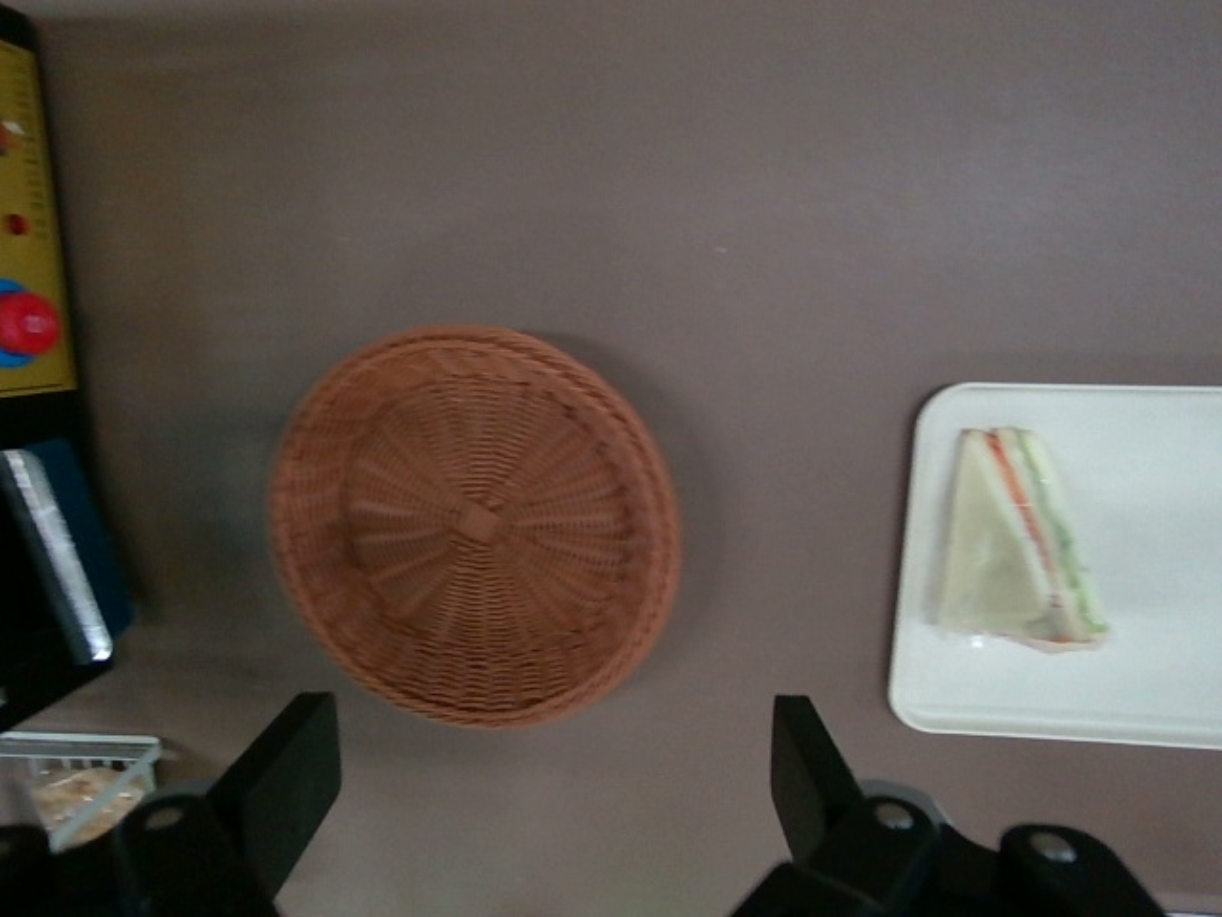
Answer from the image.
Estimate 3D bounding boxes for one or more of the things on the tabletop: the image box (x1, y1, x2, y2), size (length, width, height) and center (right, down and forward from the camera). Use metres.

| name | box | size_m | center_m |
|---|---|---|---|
| brown wicker basket | [271, 327, 680, 728] | [0.284, 0.282, 0.058] | [-0.097, 0.050, 0.535] |

